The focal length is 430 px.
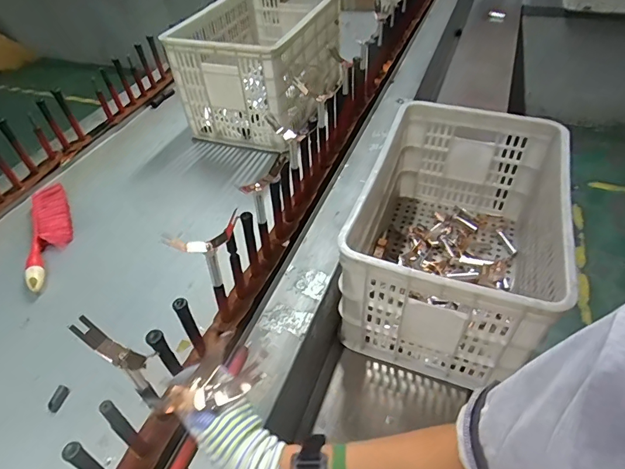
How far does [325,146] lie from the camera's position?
0.996m

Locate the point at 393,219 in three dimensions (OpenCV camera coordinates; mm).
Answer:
(218, -40, 1146)

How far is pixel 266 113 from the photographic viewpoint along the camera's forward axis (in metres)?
1.040

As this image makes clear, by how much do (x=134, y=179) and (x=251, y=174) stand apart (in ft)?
0.925

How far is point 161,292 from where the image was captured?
2.593 ft

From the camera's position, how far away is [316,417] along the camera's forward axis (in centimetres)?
76.3

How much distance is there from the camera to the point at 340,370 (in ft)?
2.705

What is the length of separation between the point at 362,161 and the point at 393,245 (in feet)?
0.739

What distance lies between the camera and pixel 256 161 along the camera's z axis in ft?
3.609

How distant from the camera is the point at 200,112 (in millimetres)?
1114

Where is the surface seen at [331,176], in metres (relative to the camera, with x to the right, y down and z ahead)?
(0.046, -0.138, 1.010)

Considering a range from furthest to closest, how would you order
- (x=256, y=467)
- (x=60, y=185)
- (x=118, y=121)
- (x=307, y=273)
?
(x=118, y=121), (x=60, y=185), (x=307, y=273), (x=256, y=467)

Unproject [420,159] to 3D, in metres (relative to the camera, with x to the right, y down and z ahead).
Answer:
(0.279, -0.192, 1.100)

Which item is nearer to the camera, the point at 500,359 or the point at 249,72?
the point at 500,359

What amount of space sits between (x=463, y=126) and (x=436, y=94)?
110.5 centimetres

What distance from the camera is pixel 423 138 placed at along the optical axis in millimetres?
1073

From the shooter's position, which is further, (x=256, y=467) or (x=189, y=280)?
(x=189, y=280)

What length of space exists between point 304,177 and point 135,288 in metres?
0.393

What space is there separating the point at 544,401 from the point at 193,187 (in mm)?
901

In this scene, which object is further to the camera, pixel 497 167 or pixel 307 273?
pixel 497 167

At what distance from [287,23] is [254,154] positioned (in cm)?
56.2

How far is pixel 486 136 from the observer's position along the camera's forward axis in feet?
3.247

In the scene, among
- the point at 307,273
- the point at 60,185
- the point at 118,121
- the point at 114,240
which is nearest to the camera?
the point at 307,273
